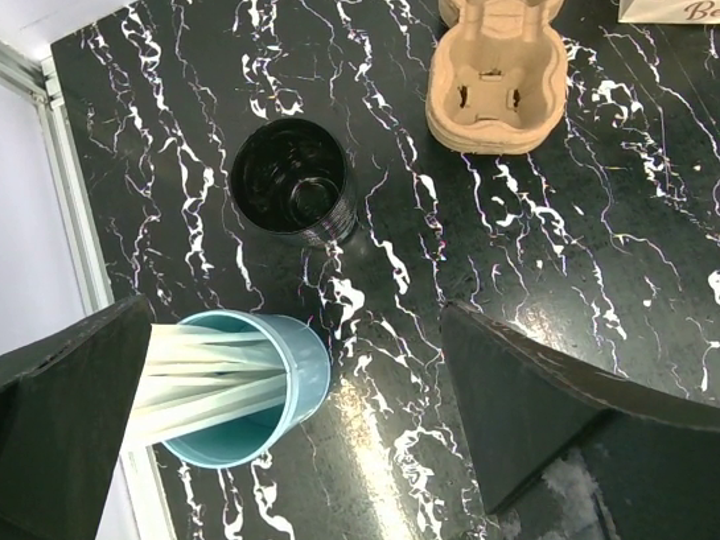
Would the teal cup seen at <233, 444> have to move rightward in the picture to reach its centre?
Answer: yes
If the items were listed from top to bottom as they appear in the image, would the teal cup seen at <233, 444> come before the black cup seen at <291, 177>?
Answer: no
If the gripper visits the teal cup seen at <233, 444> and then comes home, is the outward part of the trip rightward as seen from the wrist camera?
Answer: no
